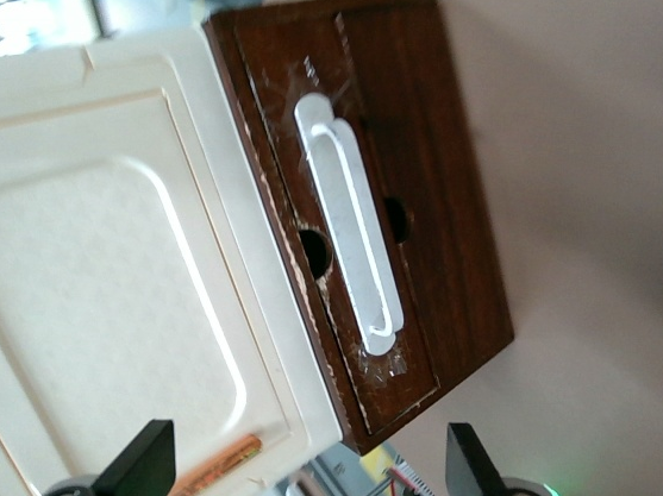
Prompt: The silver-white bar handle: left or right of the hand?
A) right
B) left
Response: A)

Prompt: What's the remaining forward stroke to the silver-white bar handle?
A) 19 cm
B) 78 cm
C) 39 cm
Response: A)

